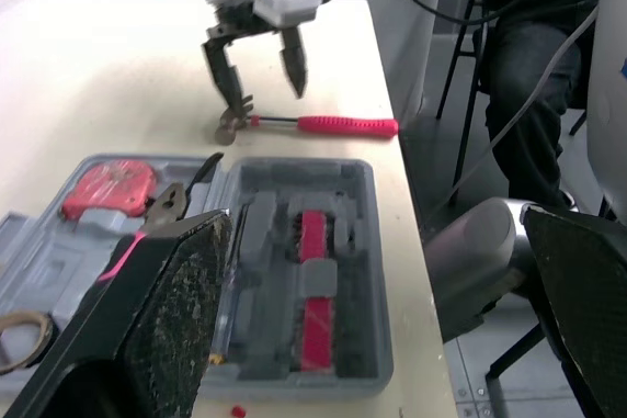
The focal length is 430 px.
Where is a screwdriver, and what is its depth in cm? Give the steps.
Position in the image: (379, 128)
Edges: (250, 120), (397, 129)
Apparent size = √((397 - 250)² + (129 - 120)²) = 147 px
Actual size ≈ 14.5 cm
Depth = focal length × actual size / apparent size = 430 × 14.5 / 147 = 42.4 cm
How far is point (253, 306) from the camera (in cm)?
26.5
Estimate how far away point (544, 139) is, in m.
0.990
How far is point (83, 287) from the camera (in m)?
0.262
